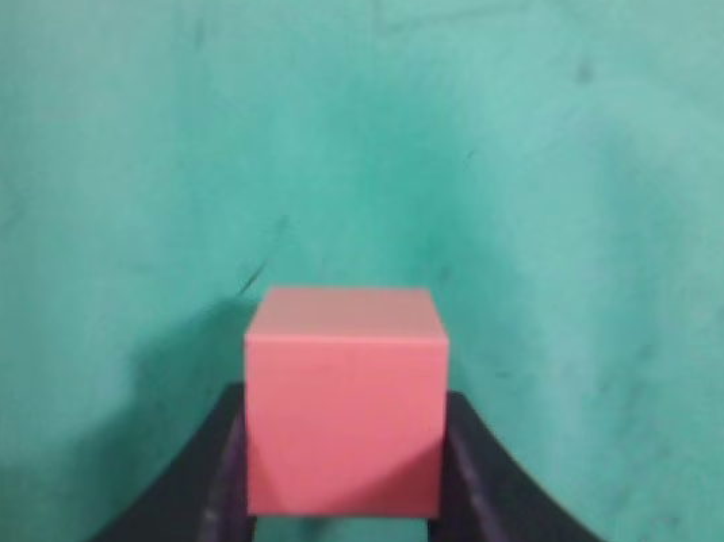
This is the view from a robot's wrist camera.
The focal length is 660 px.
Say how far the cube block at column 344, row 403 is from the spot at pixel column 282, row 450.
1.2 cm.
Can you tell how far the cube block at column 344, row 403 is from the camera?
A. 1.9 cm
B. 10.7 cm
C. 3.4 cm
D. 6.0 cm
B.
How far is the spot at pixel column 393, row 361 from me, looking through this camera?
A. 5.9 cm
B. 19.2 cm
C. 10.6 cm
C.
